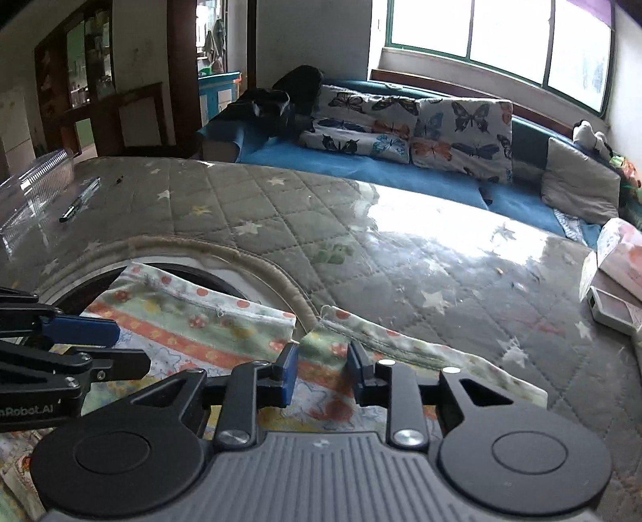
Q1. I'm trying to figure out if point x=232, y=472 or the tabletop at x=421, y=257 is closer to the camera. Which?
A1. Point x=232, y=472.

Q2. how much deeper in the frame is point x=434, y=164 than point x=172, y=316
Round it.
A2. Looks like 118 centimeters.

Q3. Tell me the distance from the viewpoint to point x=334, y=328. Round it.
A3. Depth: 19 centimeters.

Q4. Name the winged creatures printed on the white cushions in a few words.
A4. Butterflies

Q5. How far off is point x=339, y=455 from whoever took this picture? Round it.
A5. 5 centimeters or so.

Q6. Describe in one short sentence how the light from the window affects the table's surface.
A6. It makes a bright, glossy glare on the table's surface.

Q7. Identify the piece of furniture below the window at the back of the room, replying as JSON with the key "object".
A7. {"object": "sofa"}

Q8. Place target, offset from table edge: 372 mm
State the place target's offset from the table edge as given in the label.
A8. 372 mm

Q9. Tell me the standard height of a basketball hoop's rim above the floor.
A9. 10 feet (about 3.05 m)

